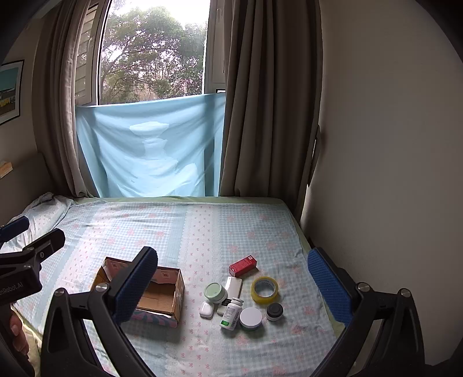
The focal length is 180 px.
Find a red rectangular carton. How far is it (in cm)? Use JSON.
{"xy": [243, 265], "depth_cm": 60.1}
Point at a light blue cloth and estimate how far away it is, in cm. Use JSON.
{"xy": [150, 148], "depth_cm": 101.8}
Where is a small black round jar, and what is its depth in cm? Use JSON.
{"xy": [275, 311], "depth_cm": 43.9}
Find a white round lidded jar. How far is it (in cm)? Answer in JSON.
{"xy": [251, 318], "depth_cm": 42.2}
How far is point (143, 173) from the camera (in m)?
1.077
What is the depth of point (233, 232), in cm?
79.4
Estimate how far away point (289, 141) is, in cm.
89.3
